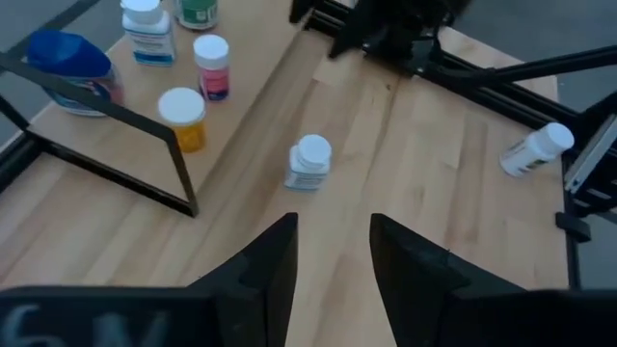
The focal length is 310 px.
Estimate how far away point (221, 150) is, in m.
0.379
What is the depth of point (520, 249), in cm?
46.4
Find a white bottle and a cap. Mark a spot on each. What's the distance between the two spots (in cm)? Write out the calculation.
White bottle: pixel (543, 146), depth ≈ 46.3 cm
Cap: pixel (180, 100), depth ≈ 31.9 cm
Gap in the image plane ≈ 48.3 cm
Depth gap = 46.3 − 31.9 = 14.4 cm
Total distance = √(gap in the image plane² + depth gap²) = √(48.3² + 14.4²) = 50.4 cm
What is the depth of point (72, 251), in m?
0.336
